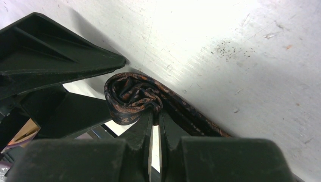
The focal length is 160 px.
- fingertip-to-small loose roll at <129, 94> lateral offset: left 22 mm
